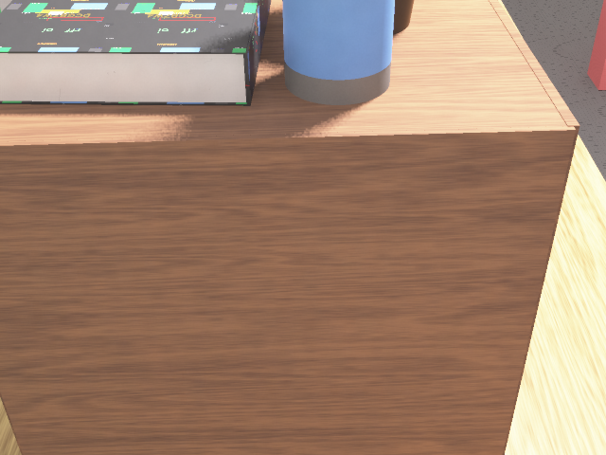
depth at the point at (139, 76): 0.414 meters
the point at (392, 152)-to-point at (440, 398) depth gap: 0.116 meters
more distant: the point at (126, 70) or the point at (525, 413): the point at (525, 413)
the point at (83, 380) z-depth: 0.493 meters
sensor-to-point at (192, 409) distance: 0.513 meters
